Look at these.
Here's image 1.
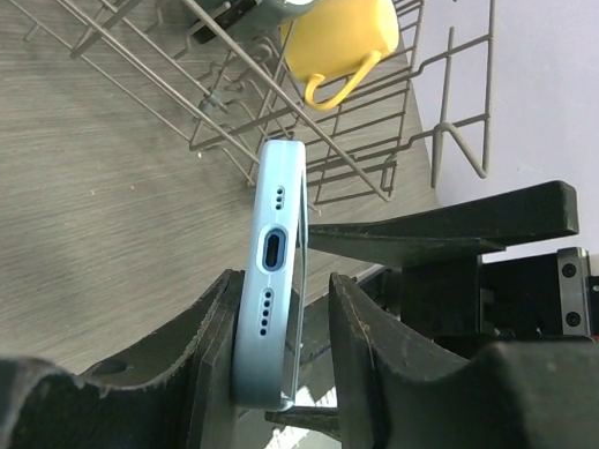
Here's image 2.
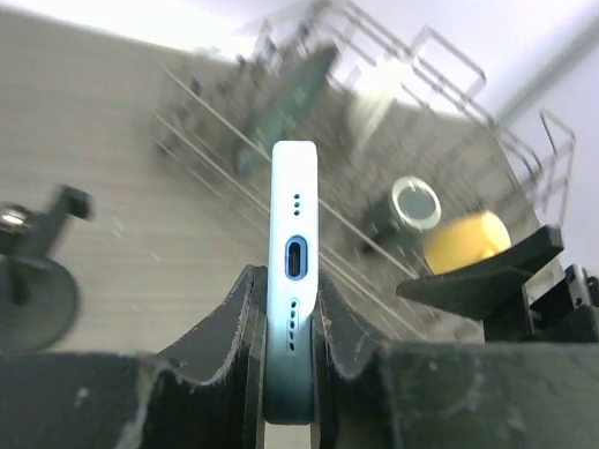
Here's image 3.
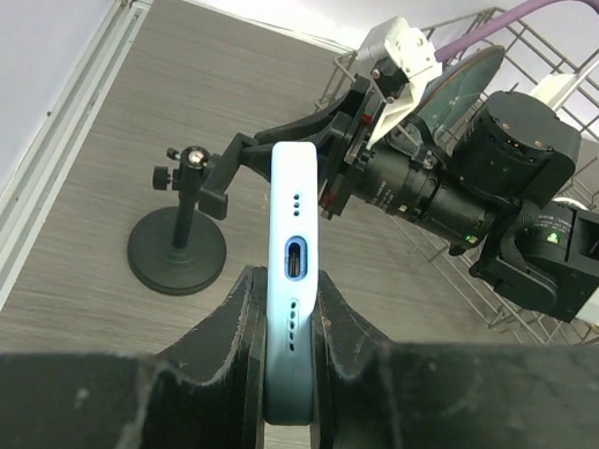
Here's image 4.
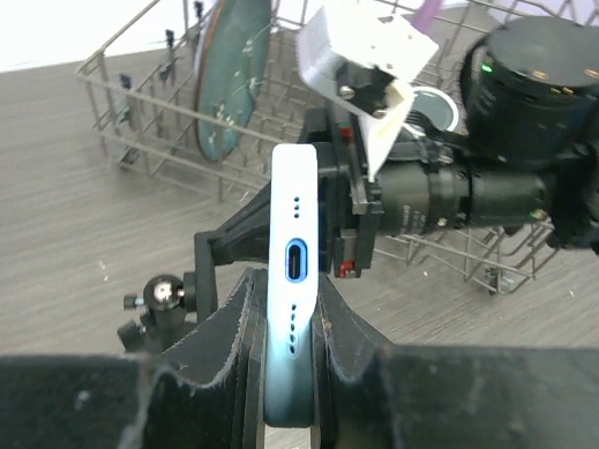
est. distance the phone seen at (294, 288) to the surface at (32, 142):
23.0 in
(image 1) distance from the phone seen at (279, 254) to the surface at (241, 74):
15.3 in
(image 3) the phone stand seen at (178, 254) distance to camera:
20.0 in
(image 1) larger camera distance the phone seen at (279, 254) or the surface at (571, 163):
The surface at (571, 163)
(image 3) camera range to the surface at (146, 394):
1.3 in
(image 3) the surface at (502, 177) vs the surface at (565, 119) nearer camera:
The surface at (502, 177)
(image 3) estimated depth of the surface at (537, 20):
31.4 in
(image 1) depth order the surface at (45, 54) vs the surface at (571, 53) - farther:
The surface at (571, 53)
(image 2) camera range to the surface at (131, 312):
20.3 in
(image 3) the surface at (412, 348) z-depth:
1.5 in
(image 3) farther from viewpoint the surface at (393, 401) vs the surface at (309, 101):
The surface at (309, 101)
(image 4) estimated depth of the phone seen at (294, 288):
4.2 in
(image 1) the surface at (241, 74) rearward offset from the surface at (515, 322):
10.0 in
